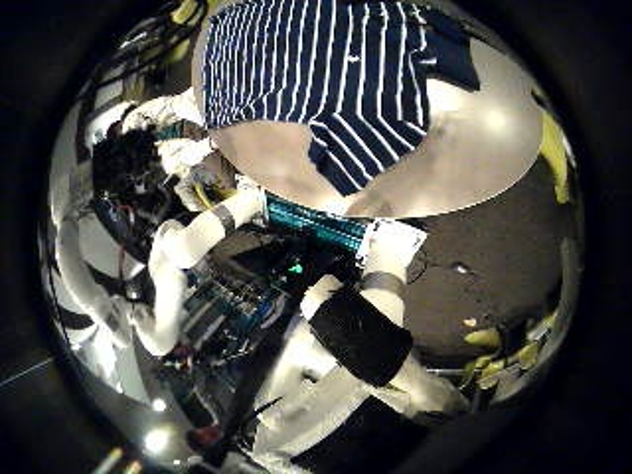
range to the spot at pixel (326,220) (millimeters)	417
dist the spot at pixel (336,234) to the spot at pixel (249,251) (millimeters)	287
more distant: the spot at pixel (301,105) or the spot at pixel (289,184)	spot at pixel (289,184)
